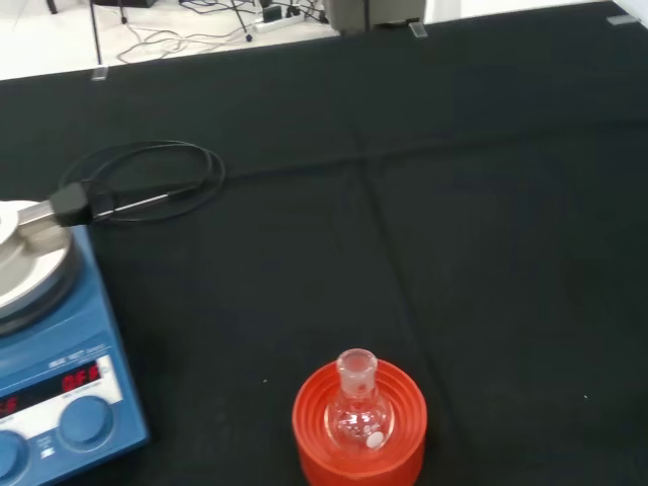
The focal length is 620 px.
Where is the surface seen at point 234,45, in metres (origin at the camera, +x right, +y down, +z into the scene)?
(-0.402, -0.865, 2.699)

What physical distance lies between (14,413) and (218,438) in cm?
15.1

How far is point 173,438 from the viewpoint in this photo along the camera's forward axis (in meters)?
0.489

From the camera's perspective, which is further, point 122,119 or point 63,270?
point 122,119

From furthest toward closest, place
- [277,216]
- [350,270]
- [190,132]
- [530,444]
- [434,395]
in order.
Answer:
1. [190,132]
2. [277,216]
3. [350,270]
4. [434,395]
5. [530,444]

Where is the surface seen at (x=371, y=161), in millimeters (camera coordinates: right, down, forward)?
(53, -99, 739)

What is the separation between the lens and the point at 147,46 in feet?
8.981

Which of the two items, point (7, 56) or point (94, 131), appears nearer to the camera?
point (94, 131)

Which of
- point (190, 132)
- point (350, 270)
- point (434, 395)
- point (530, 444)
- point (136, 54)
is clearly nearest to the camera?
point (530, 444)

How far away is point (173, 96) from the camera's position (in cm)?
88.1

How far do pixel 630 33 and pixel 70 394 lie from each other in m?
0.897

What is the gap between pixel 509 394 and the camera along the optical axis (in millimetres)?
499

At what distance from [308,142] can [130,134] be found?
0.781 feet

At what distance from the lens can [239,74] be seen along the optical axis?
3.005 ft

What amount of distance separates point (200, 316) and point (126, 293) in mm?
86

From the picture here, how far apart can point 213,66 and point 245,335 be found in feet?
1.730

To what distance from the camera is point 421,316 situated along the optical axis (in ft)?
1.843

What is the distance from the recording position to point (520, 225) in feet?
2.108

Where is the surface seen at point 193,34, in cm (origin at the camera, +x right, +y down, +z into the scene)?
(-59.7, -94.0, 279.5)

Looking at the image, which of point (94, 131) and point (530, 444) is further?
point (94, 131)

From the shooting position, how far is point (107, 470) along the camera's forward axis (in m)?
0.474

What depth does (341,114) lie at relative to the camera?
0.820 m

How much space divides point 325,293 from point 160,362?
16.2 centimetres
